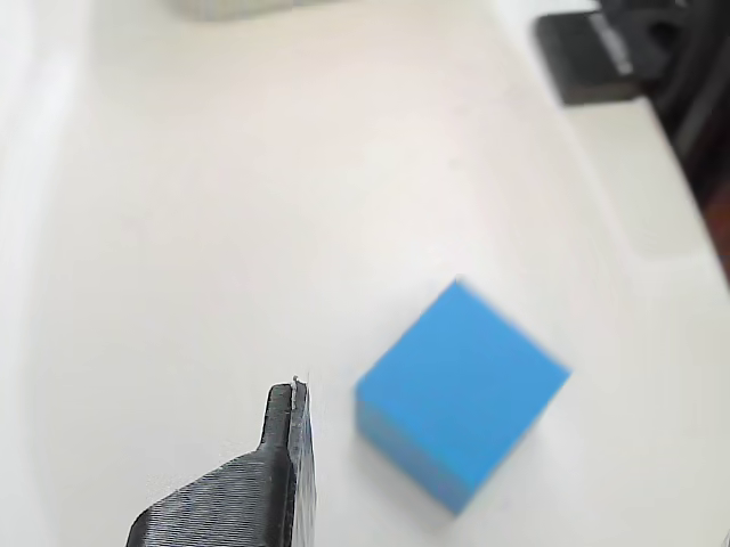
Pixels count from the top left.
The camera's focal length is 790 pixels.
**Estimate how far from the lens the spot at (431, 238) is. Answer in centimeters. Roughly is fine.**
32 cm

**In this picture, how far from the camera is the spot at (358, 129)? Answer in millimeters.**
345 mm

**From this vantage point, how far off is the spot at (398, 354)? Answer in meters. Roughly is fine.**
0.24 m

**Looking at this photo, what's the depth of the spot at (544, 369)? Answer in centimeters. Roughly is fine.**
24 cm

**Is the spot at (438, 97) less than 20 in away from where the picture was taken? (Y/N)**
Y

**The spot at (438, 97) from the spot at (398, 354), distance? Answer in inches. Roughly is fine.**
6 in

